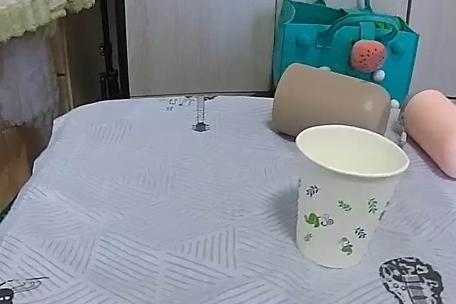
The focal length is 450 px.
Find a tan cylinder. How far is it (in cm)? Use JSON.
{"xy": [310, 97], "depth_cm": 41.4}
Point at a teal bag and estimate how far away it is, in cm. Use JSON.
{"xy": [314, 34], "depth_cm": 81.3}
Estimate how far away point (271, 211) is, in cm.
35.2
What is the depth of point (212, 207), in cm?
35.5
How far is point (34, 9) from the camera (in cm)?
63.6
